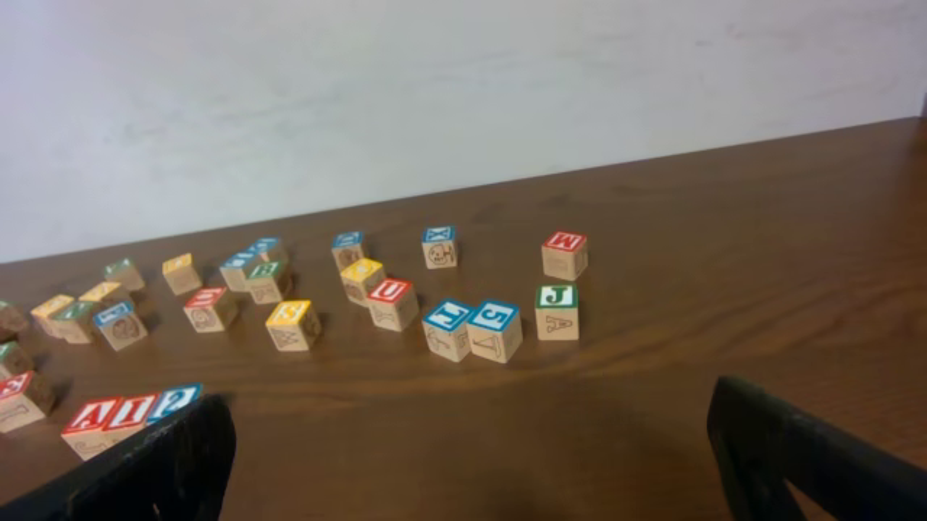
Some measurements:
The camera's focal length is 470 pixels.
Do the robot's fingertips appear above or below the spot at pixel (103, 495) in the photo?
Above
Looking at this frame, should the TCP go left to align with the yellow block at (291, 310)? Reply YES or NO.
YES
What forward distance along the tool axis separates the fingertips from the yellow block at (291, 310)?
Approx. 263 mm
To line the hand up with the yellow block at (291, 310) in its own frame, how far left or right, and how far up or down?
Left by 141 mm and down by 129 mm
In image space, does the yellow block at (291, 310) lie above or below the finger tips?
Above
